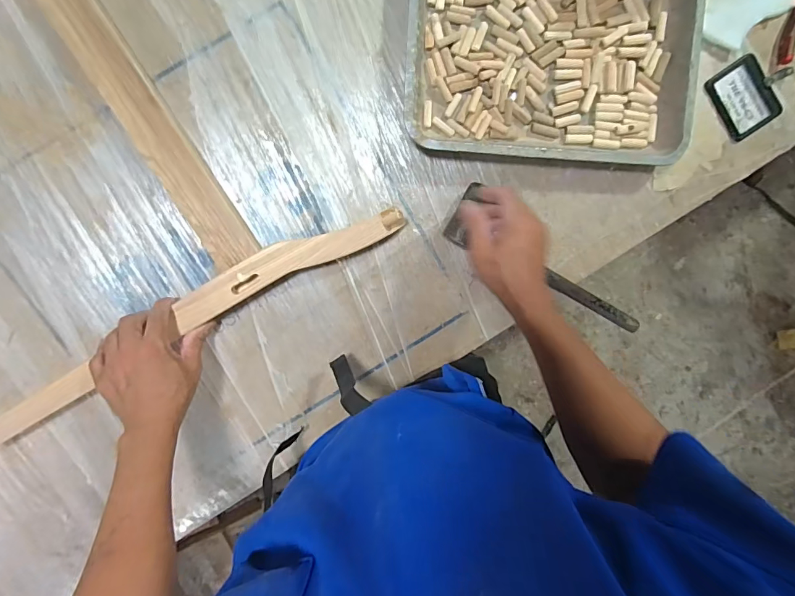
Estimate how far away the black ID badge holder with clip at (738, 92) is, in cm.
59.8
